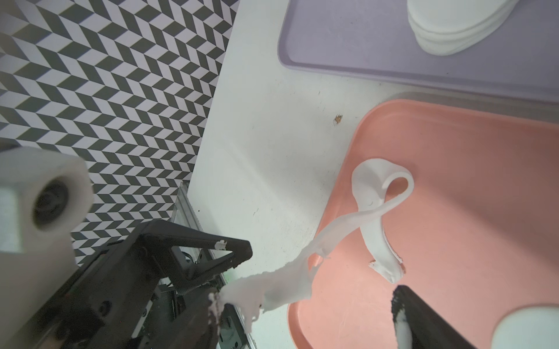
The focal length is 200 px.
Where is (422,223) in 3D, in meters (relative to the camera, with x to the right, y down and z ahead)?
(0.105, 0.031, 0.155)

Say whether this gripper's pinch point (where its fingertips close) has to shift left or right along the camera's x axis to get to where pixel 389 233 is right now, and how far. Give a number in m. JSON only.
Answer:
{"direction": "right", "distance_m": 0.082}

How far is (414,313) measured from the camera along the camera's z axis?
74mm

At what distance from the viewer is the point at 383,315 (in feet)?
0.560

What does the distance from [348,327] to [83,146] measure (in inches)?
22.59

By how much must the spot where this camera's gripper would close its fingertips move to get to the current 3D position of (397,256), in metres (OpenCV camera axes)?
(0.086, 0.008, 0.070)

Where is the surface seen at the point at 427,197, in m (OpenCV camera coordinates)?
(0.109, 0.012, 0.154)

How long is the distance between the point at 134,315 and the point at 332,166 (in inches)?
8.04

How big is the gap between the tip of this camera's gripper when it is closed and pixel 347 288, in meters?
0.121

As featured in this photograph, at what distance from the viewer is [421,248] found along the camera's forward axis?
0.507 feet

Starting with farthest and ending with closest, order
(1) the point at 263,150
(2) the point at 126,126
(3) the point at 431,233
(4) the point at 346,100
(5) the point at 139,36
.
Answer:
(2) the point at 126,126, (5) the point at 139,36, (1) the point at 263,150, (4) the point at 346,100, (3) the point at 431,233

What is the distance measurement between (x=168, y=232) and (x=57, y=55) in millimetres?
408

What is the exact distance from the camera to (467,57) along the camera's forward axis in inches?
5.59

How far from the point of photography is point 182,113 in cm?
46.9

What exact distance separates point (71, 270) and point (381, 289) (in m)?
0.223

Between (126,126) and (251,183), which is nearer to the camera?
(251,183)

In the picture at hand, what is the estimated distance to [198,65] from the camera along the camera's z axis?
1.435ft

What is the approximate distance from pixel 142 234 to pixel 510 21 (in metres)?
0.296

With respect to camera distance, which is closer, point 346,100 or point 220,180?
point 346,100

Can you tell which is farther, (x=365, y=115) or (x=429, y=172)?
(x=365, y=115)

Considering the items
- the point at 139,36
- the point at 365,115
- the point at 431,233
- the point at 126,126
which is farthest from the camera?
the point at 126,126

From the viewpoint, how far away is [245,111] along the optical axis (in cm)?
34.5

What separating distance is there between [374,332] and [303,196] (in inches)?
5.52

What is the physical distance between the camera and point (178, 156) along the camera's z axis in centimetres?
51.7

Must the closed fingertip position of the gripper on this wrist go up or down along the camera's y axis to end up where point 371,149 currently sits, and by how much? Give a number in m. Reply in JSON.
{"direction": "up", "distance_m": 0.079}

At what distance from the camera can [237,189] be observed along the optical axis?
34.7cm

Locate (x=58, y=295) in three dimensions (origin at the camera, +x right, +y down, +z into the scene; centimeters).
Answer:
(-12.6, 5.8, 10.7)
